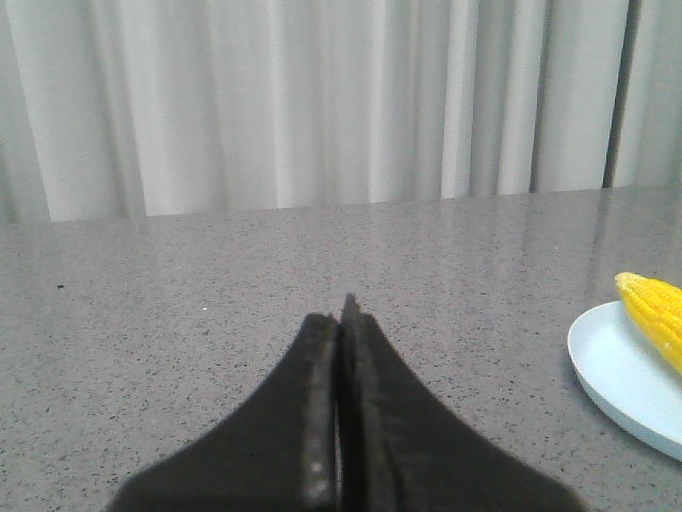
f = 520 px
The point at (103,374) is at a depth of 39.1 centimetres.
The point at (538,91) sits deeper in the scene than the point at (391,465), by 67.4 centimetres.
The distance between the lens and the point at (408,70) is 71.2 centimetres.
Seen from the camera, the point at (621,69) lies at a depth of 73.7 centimetres.
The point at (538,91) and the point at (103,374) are 64.8 centimetres apart.
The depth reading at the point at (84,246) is 63.1 centimetres.
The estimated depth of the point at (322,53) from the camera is 69.5 centimetres.
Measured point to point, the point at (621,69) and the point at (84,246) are 74.9 centimetres apart.
